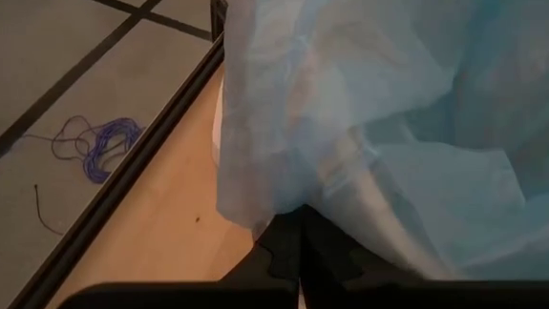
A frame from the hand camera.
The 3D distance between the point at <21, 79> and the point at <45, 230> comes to 803 millimeters.
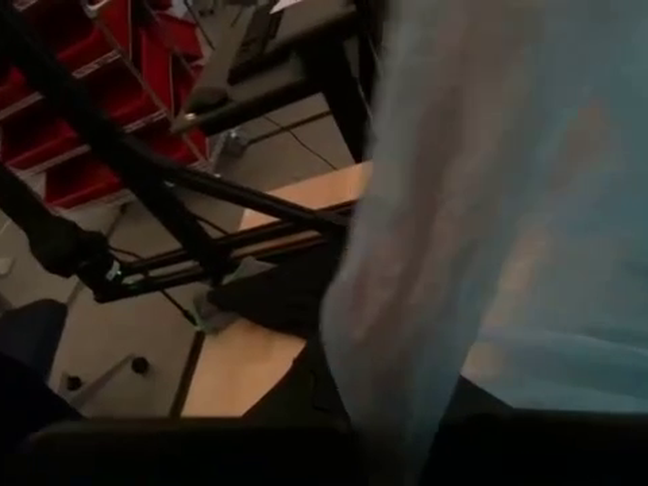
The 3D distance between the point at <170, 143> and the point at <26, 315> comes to 1150 millimeters.
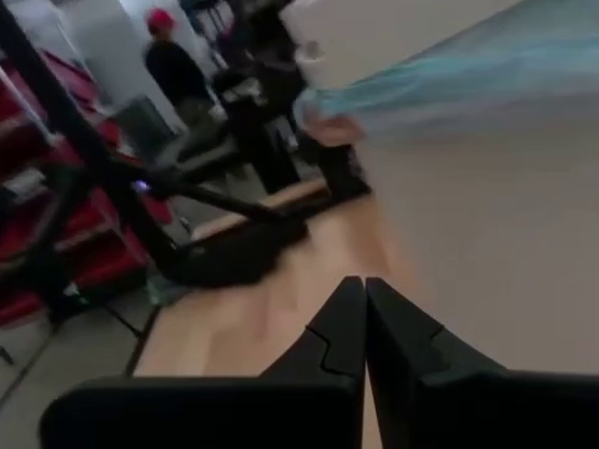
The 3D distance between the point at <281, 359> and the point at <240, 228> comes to 715 millimeters.
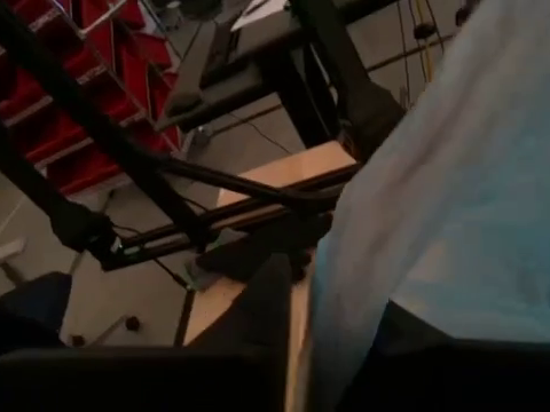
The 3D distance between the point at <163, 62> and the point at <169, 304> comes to 1819 millimeters.
